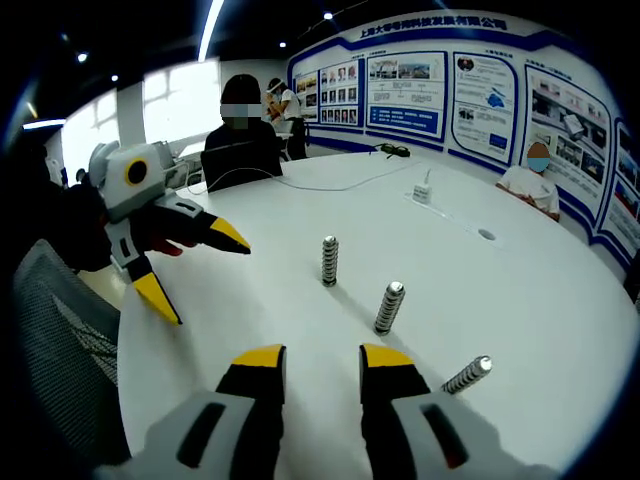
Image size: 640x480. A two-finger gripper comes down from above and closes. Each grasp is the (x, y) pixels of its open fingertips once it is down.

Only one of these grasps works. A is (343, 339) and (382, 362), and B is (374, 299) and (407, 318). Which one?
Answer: B

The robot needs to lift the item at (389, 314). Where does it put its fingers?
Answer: [[379, 289], [399, 336]]

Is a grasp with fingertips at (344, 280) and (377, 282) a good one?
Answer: No

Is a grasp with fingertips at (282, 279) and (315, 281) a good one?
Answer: No

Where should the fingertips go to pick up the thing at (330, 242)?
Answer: [[314, 262], [344, 263]]

